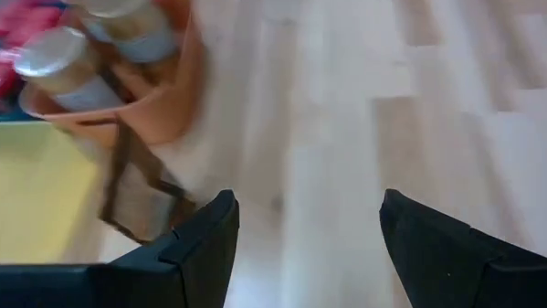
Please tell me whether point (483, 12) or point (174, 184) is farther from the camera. For point (483, 12) versus point (174, 184), the deeper object is point (483, 12).
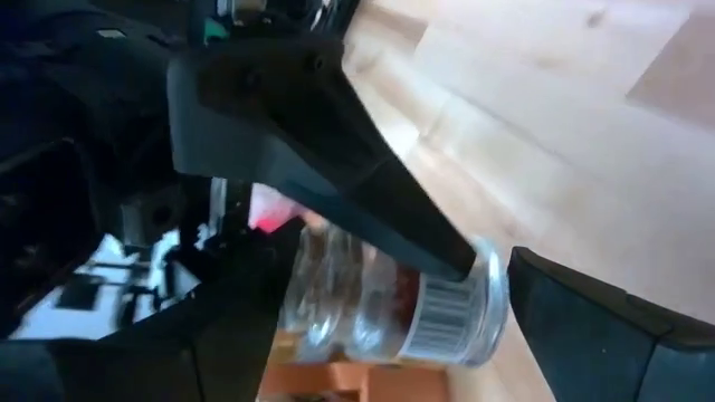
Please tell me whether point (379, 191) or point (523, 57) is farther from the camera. For point (379, 191) versus point (523, 57), the deeper object is point (523, 57).
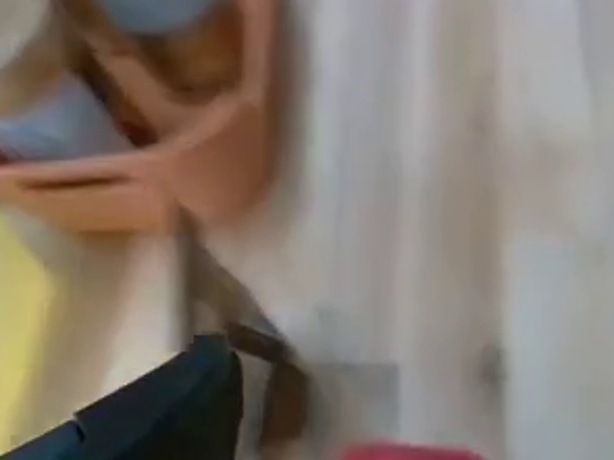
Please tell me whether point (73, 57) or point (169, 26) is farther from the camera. For point (73, 57) versus point (169, 26), the deeper object is point (169, 26).
